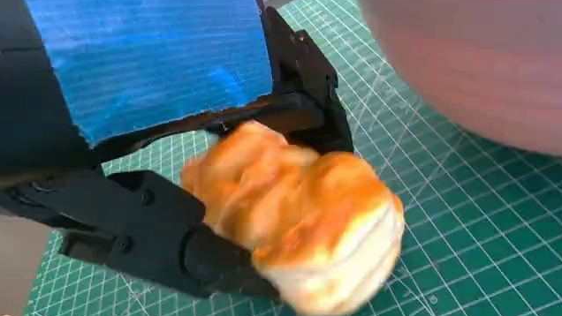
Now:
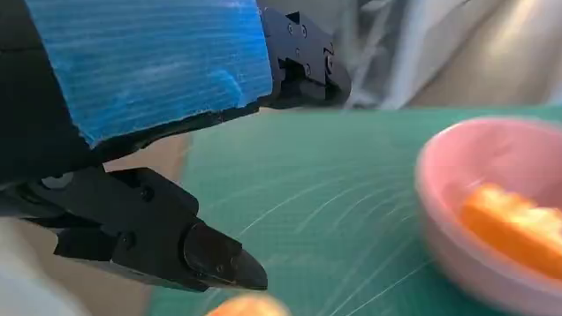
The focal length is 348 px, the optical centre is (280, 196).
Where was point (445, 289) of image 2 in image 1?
[518, 175]
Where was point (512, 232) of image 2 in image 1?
out of view
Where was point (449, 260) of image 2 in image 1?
[492, 85]
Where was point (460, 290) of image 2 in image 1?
[553, 165]
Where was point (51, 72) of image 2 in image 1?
on the gripper
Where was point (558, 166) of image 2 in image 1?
out of view
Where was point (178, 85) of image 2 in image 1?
on the gripper
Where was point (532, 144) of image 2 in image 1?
out of view
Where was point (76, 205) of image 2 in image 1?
on the gripper
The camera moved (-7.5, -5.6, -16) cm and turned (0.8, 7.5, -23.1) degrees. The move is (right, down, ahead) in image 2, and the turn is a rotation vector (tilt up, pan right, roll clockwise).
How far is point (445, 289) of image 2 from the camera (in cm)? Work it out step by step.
Match in image 1: (518, 175)
Lens distortion: small
Without the rotation = (518, 175) rotated by (-0.8, -7.5, 23.1) degrees = (447, 261)
Disparity in y = 261 - 289 = -28 px
Pixels from centre = 261 - 196 = 65 px
Depth = (focal length · move down - pixels from centre · move ahead) / disparity = (348 · (-5.6) - 65 · (-16)) / (-28) = (-1948.8 - (-1040)) / (-28) = -908.8 / (-28) = 32.5 cm
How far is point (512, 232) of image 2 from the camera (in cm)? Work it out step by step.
Match in image 1: out of view, so can't triangulate
Depth ≈ 28.9 cm
